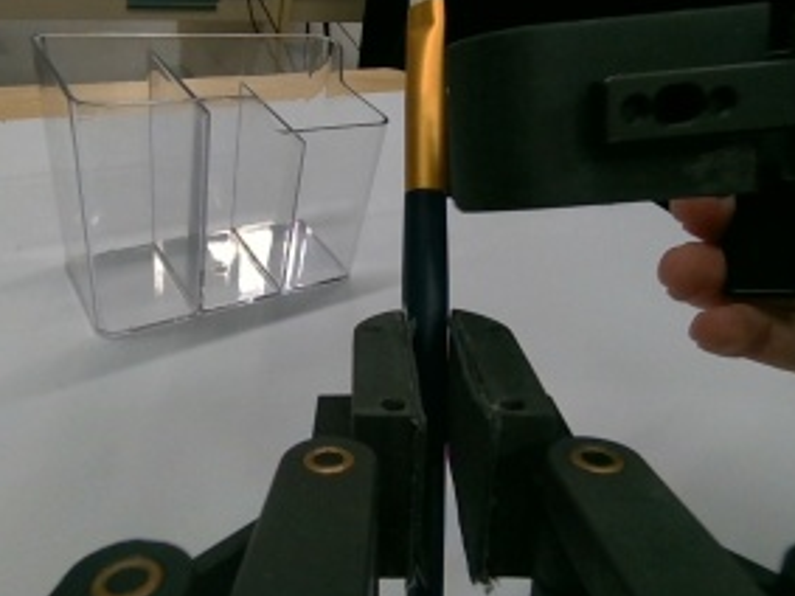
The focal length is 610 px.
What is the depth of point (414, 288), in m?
0.09
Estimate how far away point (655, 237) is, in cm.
42.4
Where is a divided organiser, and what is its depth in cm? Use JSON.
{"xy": [214, 133], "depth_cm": 21.7}
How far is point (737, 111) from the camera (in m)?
0.07
